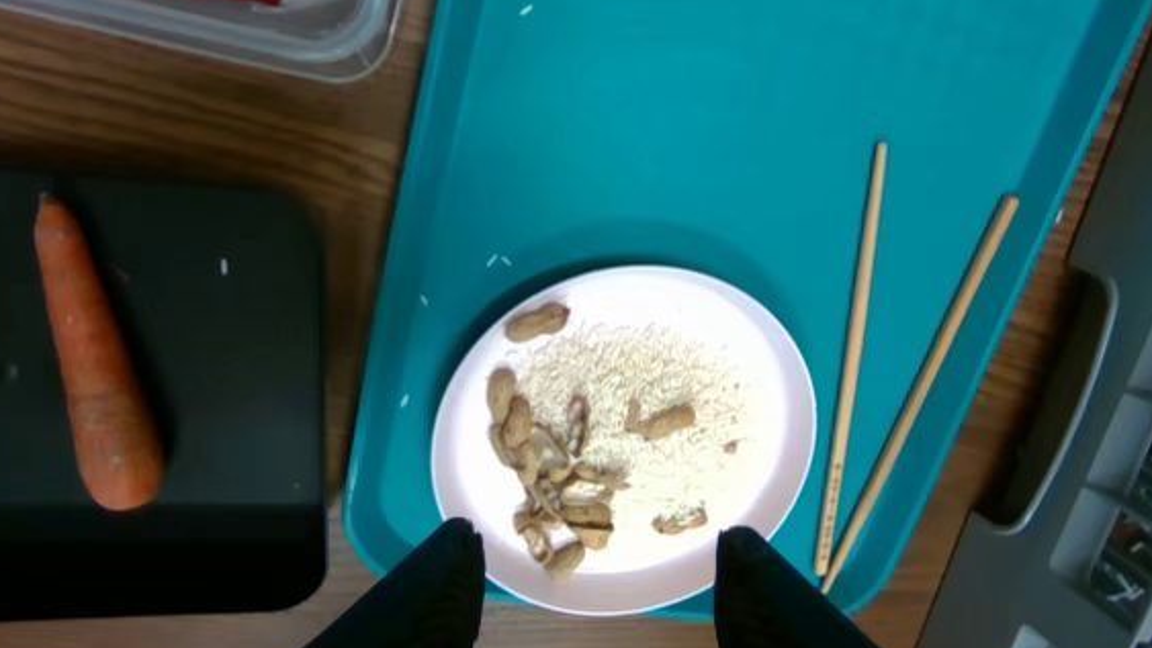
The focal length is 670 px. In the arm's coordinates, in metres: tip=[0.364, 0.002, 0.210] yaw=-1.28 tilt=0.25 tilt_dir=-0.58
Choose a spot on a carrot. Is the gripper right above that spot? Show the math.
Carrot: at (115, 432)
Going straight down, the gripper lands at: (508, 256)
Gap right in the picture: about -0.159 m
Gap up in the picture: about -0.061 m
Picture right, in the arm's axes = (cos(yaw), sin(yaw)) = (cos(-1.28), sin(-1.28)) = (0.287, -0.958)
Picture up, in the arm's axes = (-sin(yaw), cos(yaw)) = (0.958, 0.287)
Move = gap right * picture right + gap up * picture up = -0.159 * (0.287, -0.958) + (-0.061) * (0.958, 0.287) = (-0.104, 0.135) m
Goal = tip + move = (0.364, 0.002) + (-0.104, 0.135) = (0.260, 0.137) m
Distance to move = sqrt((-0.104)^2 + 0.135^2) = 0.170 m
Lined up (within 0.02 m)? 0.170 >= 0.02, so no
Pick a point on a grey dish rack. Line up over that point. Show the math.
Grey dish rack: at (1097, 589)
Going straight down, the gripper lands at: (508, 256)
Gap right in the picture: about 0.284 m
Gap up in the picture: about -0.164 m
Picture right, in the arm's axes = (cos(yaw), sin(yaw)) = (cos(-1.28), sin(-1.28)) = (0.287, -0.958)
Picture up, in the arm's axes = (-sin(yaw), cos(yaw)) = (0.958, 0.287)
Move = gap right * picture right + gap up * picture up = 0.284 * (0.287, -0.958) + (-0.164) * (0.958, 0.287) = (-0.076, -0.319) m
Goal = tip + move = (0.364, 0.002) + (-0.076, -0.319) = (0.288, -0.317) m
Distance to move = sqrt((-0.076)^2 + (-0.319)^2) = 0.328 m
Already lined up (within 0.02 m)? 0.328 >= 0.02, so no
